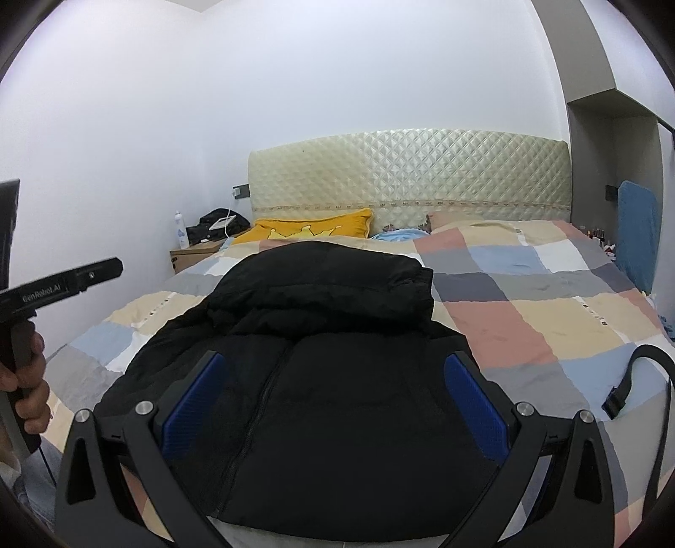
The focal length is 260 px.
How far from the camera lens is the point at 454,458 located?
18.5 cm

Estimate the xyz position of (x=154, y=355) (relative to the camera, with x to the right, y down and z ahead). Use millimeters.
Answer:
(-328, 143, 376)

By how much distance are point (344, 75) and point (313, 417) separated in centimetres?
145.8

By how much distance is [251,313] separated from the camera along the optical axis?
447mm

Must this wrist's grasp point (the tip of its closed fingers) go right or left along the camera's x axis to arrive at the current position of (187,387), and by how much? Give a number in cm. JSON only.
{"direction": "left", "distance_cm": 5.5}

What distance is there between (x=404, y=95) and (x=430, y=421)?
1.337 m

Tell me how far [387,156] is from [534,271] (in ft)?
2.670

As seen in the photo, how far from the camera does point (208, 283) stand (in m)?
0.825

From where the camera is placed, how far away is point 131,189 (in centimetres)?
105.4

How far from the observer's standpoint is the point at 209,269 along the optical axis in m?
0.958

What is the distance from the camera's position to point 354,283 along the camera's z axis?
0.430 meters

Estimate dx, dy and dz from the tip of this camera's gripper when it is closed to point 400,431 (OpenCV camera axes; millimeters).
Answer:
(69, 127, 104)

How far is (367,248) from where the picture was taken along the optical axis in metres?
0.949

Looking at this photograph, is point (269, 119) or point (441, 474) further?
point (269, 119)

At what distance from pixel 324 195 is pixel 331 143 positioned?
0.885 feet

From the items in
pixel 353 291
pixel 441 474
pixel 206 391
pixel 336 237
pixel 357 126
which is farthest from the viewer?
pixel 357 126

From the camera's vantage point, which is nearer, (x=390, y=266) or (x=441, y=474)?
(x=441, y=474)

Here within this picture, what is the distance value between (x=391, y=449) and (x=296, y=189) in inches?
50.24

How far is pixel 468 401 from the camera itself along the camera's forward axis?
8.2 centimetres

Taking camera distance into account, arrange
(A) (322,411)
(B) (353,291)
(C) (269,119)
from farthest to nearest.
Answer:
(C) (269,119)
(B) (353,291)
(A) (322,411)

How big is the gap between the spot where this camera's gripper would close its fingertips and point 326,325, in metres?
0.297

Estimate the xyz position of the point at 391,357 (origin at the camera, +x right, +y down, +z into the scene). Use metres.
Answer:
(0.083, 0.117, 0.359)

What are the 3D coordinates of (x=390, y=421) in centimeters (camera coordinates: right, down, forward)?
(6.2, 15.8, 24.8)

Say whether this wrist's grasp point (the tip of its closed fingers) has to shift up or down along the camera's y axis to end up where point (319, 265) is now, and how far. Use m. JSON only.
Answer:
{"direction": "up", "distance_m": 0.057}

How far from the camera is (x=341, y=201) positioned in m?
1.243

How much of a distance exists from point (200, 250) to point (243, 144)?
2.306 ft

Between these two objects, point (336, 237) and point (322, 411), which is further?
point (336, 237)
